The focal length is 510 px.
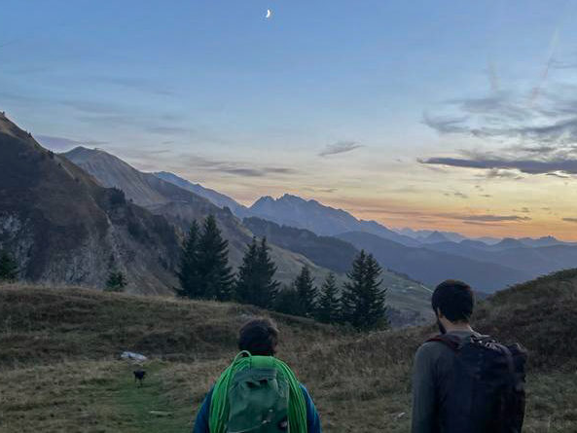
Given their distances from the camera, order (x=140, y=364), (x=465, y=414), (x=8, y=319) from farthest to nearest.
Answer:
(x=8, y=319) > (x=140, y=364) > (x=465, y=414)

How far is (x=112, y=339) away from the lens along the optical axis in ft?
87.1

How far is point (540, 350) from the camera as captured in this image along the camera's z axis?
16.3 metres

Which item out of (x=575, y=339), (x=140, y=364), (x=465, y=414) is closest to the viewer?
(x=465, y=414)

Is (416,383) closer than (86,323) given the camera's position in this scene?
Yes

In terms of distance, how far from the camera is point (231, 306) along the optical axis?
35.2 m

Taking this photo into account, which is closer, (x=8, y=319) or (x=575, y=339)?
(x=575, y=339)

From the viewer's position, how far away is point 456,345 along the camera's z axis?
416 centimetres

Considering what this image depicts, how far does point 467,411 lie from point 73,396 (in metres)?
14.2

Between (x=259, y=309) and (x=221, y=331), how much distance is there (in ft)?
26.5

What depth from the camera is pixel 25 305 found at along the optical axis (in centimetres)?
2916

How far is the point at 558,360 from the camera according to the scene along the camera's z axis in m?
15.6

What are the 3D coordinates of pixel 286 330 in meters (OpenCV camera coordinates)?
(-0.12, 7.46, 33.44)

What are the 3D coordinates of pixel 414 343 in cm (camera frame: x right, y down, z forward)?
(486, 495, 1970)

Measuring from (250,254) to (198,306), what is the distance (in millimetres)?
33922

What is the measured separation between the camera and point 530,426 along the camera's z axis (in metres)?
10.1

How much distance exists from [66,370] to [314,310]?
42541mm

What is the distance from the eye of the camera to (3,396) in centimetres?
1475

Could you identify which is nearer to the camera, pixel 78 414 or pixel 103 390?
pixel 78 414

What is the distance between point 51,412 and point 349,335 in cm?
2469

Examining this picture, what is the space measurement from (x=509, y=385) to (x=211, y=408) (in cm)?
246

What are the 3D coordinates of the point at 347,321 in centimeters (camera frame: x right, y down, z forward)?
(655, 1160, 5619)

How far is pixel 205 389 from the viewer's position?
1510 centimetres
